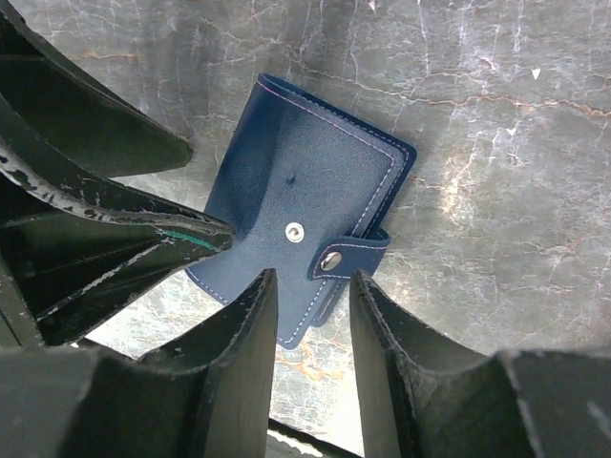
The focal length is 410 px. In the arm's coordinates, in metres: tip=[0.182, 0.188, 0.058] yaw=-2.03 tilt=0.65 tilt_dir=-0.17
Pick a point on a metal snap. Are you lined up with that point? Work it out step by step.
Metal snap: at (332, 260)
Spot straight below the gripper: (323, 260)
Gap right in the image ≈ 0.003 m
Gap up in the image ≈ -0.001 m
Image right, in the arm's axes = (cos(yaw), sin(yaw)) = (cos(-2.03), sin(-2.03)) = (-0.443, -0.896)
Image up, in the arm's axes = (-sin(yaw), cos(yaw)) = (0.896, -0.443)
Move = gap right × image right + gap up × image up = 0.003 × (-0.443, -0.896) + (-0.001) × (0.896, -0.443) = (-0.002, -0.002) m
Target = tip + move = (0.182, 0.188) + (-0.002, -0.002) = (0.180, 0.186) m
Distance to move = √((-0.002)² + (-0.002)²) = 0.003 m
Lined up (within 0.02 m)? 0.003 < 0.02, so yes
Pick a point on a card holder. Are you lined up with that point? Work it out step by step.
Card holder: at (315, 169)
Spot straight below the gripper: (323, 260)
Gap right in the image ≈ -0.007 m
Gap up in the image ≈ 0.034 m
Image right, in the arm's axes = (cos(yaw), sin(yaw)) = (cos(-2.03), sin(-2.03)) = (-0.443, -0.896)
Image up, in the arm's axes = (-sin(yaw), cos(yaw)) = (0.896, -0.443)
Move = gap right × image right + gap up × image up = -0.007 × (-0.443, -0.896) + 0.034 × (0.896, -0.443) = (0.034, -0.009) m
Target = tip + move = (0.182, 0.188) + (0.034, -0.009) = (0.216, 0.179) m
Distance to move = √(0.034² + (-0.009)²) = 0.035 m
Lined up (within 0.02 m)? 0.035 ≥ 0.02, so no
